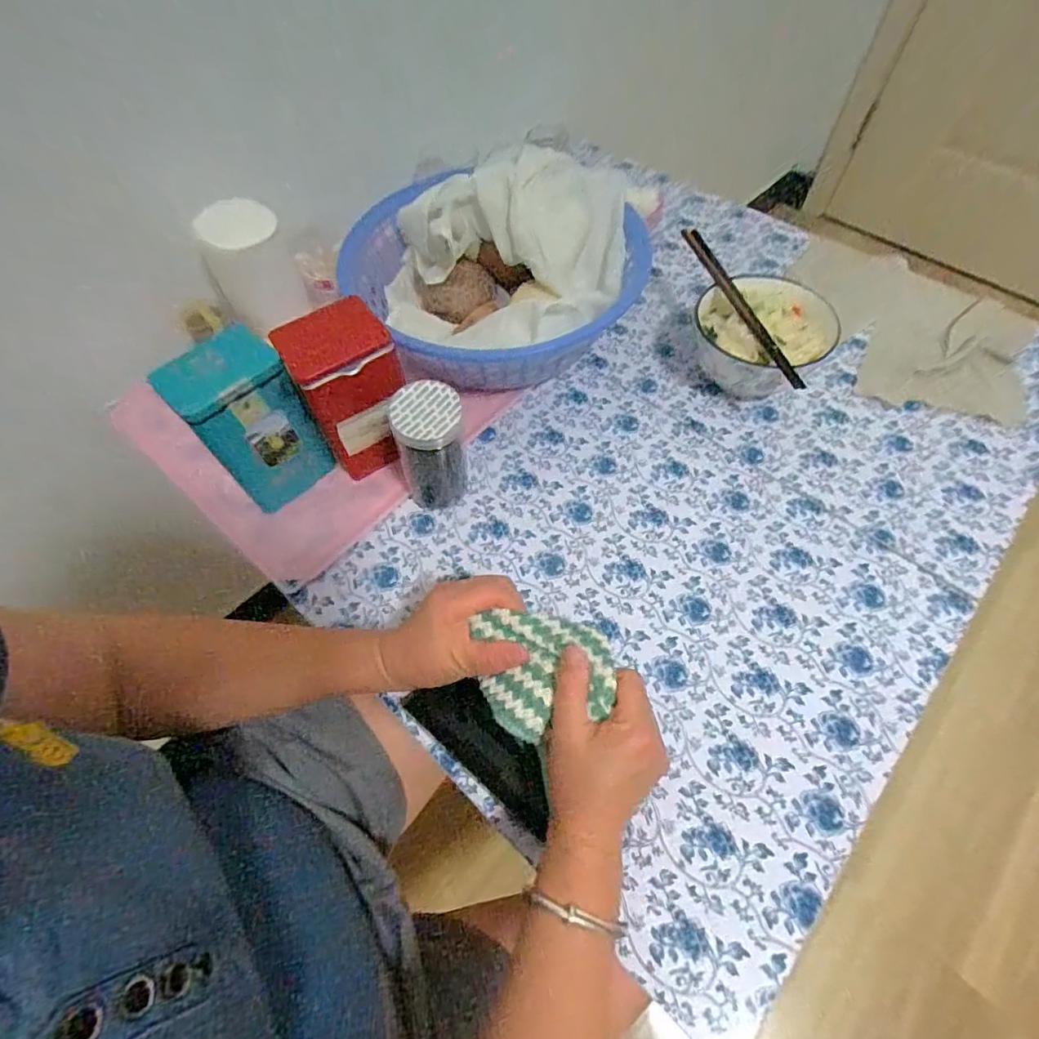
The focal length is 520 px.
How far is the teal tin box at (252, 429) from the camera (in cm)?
45.4
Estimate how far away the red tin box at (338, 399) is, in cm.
47.0
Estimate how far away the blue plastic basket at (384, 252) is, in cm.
55.6
